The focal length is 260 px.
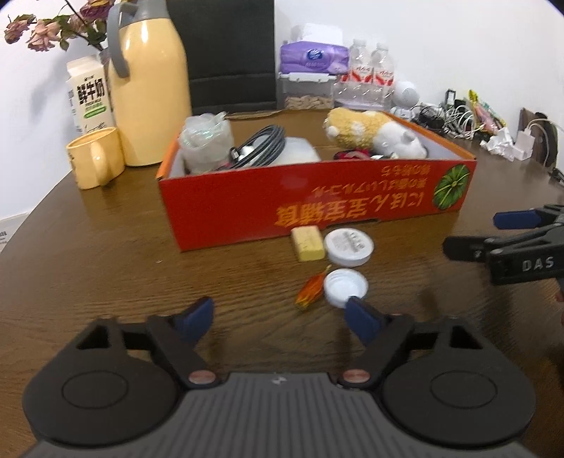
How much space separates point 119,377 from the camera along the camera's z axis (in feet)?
0.168

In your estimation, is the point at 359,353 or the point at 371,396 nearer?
the point at 371,396

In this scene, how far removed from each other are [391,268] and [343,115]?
20.9 centimetres

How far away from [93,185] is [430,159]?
455mm

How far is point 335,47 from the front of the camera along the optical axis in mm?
411

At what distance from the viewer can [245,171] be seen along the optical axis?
7.20 inches

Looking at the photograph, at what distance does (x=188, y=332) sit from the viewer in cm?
10.8

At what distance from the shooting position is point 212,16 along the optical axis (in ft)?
1.207

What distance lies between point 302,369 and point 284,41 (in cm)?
64.5

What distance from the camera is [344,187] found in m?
0.211

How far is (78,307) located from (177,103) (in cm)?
33.9

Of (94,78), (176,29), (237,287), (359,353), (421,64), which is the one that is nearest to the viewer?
(359,353)

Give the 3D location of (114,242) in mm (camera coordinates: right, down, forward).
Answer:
(-168, 7, 230)

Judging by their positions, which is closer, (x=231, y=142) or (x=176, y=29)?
(x=231, y=142)

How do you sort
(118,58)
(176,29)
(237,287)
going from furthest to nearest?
(176,29) → (118,58) → (237,287)

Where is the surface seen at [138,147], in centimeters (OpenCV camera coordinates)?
(-22.9, -14.4, 36.4)

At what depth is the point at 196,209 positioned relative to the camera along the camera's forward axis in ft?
0.632

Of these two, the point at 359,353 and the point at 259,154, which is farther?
the point at 259,154

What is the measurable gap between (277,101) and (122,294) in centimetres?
49.2

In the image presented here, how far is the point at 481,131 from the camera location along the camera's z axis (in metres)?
0.589

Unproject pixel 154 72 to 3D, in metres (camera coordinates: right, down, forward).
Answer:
(-0.190, -0.247, 0.307)

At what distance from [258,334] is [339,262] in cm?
8.5

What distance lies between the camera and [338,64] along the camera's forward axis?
429 millimetres
